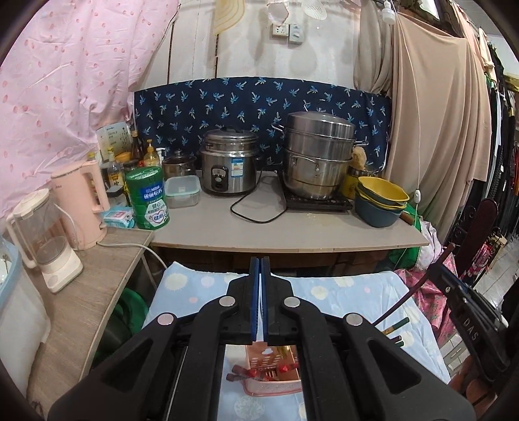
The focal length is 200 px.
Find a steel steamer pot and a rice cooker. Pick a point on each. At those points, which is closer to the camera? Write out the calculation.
Steel steamer pot: pixel (319, 141), depth ≈ 63.5 cm
Rice cooker: pixel (229, 151), depth ≈ 73.8 cm
Comparison: 63.5 < 73.8
Closer to the camera: steel steamer pot
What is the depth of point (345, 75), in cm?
89.9
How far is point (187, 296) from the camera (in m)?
0.41
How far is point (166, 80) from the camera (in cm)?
86.7
